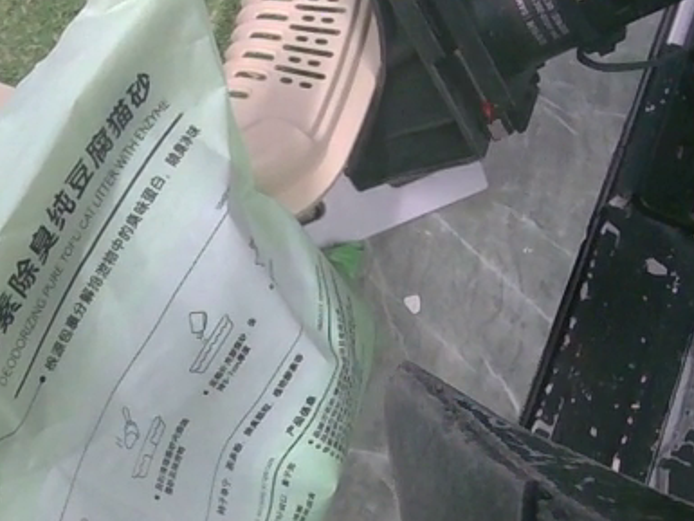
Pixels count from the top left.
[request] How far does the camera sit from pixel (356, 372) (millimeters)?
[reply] 345 mm
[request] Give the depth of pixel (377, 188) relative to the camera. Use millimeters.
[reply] 462 mm
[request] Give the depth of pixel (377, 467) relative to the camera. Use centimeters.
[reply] 40.8 cm
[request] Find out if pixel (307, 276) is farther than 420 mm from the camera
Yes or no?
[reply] No
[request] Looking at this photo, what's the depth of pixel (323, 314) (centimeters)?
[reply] 31.6 cm
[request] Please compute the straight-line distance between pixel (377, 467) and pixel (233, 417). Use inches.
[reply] 5.6 in
